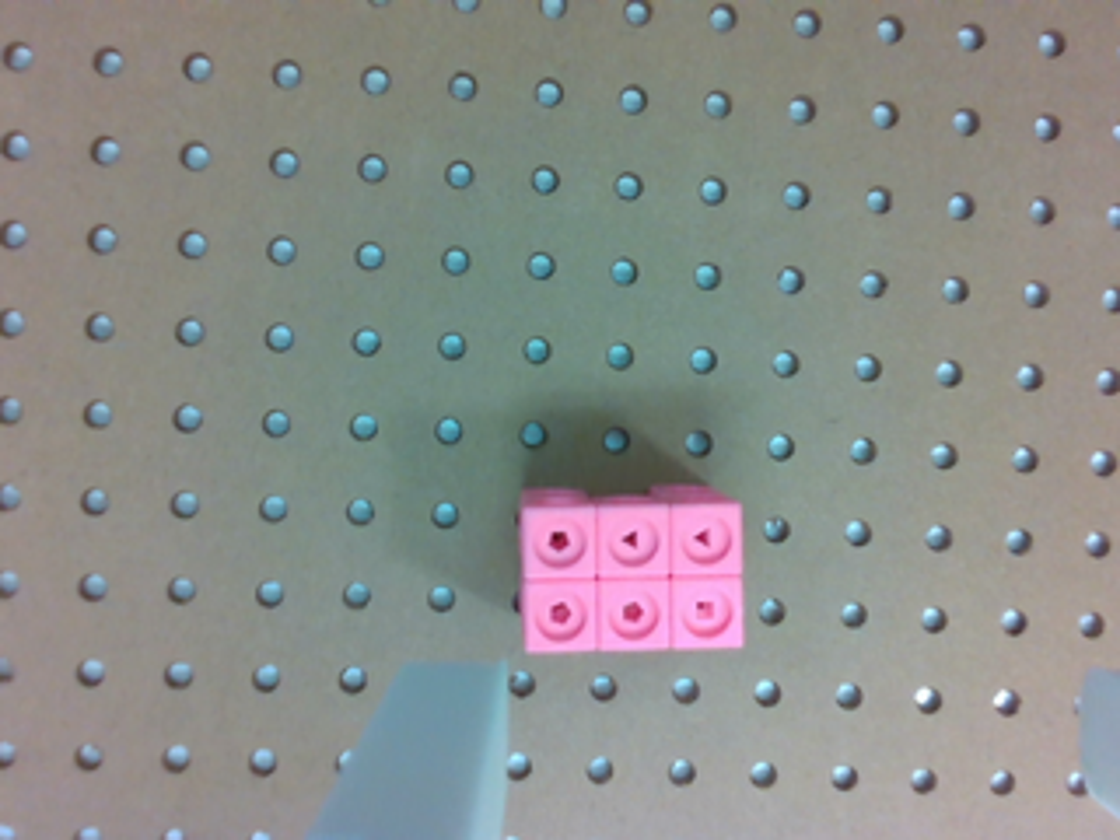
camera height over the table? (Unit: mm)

around 322 mm

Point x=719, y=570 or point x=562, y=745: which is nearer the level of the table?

point x=562, y=745

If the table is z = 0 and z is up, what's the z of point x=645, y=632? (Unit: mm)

around 40 mm

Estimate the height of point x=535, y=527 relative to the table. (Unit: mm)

around 40 mm

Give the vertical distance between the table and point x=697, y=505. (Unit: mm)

around 39 mm

